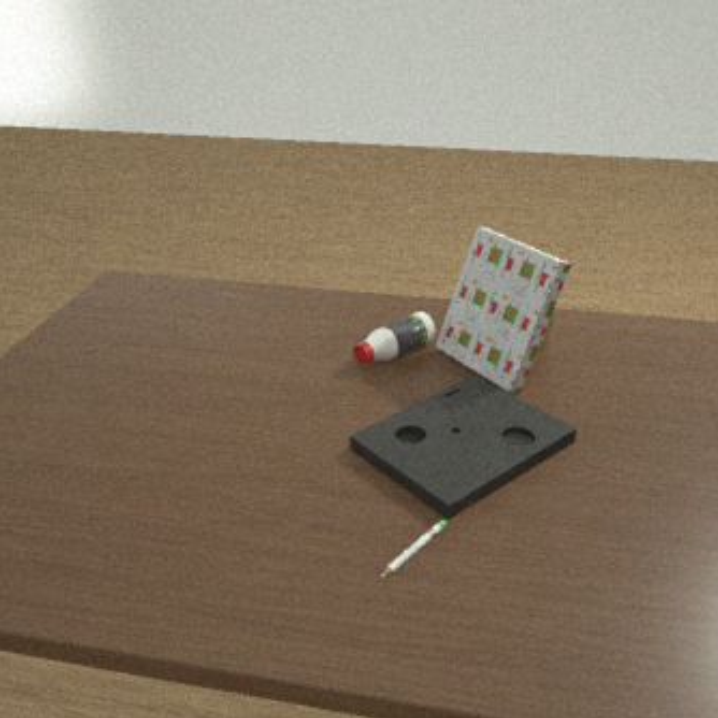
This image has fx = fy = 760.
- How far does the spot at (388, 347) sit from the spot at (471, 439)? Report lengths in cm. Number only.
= 22.1
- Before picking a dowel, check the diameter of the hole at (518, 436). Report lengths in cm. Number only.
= 3.8
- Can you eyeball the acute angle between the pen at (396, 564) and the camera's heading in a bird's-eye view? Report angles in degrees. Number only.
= 42
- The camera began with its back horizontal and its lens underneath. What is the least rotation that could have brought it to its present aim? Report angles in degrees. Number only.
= 60
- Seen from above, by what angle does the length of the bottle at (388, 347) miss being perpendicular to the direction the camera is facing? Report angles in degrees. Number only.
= 42
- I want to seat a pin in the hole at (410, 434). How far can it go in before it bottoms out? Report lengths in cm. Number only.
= 1.4
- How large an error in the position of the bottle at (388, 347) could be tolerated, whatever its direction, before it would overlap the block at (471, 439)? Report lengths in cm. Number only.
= 11.2
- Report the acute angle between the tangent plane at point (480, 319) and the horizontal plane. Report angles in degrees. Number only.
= 69
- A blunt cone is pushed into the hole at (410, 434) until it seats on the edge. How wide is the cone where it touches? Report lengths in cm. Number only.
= 3.6
